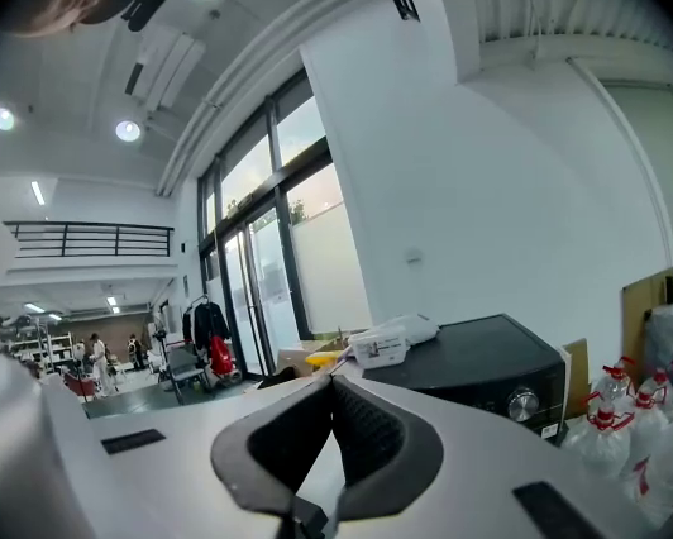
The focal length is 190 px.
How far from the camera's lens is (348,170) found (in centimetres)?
135.8

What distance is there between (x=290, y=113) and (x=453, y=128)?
2.252 m

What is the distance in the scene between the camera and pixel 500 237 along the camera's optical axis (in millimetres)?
870

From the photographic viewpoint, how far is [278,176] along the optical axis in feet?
6.829

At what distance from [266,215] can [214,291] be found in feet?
6.375

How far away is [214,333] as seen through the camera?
2.445m

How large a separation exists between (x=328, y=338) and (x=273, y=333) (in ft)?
2.726

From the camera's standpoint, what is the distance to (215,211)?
300.7 centimetres

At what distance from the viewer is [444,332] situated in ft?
2.025

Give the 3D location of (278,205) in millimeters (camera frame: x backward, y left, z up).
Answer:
(-2128, 666, 750)

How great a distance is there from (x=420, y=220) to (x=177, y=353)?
3237 millimetres

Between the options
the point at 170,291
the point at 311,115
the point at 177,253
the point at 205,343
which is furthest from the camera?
the point at 170,291

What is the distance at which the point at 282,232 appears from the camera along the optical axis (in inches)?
82.87

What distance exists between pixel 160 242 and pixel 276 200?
12.358 feet

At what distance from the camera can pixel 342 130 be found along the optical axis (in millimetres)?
1381

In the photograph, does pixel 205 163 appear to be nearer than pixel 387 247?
No

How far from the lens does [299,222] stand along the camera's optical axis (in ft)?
6.747

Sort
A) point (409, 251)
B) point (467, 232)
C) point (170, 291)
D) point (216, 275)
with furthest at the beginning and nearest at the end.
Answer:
point (170, 291) → point (216, 275) → point (409, 251) → point (467, 232)

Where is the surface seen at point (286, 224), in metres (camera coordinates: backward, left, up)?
(-2.112, 0.565, 0.515)

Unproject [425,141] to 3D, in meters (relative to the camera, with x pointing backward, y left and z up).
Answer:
(-1.056, -0.573, 0.838)

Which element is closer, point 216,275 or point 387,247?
point 387,247

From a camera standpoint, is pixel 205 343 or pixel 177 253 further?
pixel 177 253

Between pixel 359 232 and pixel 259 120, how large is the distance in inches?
112.37
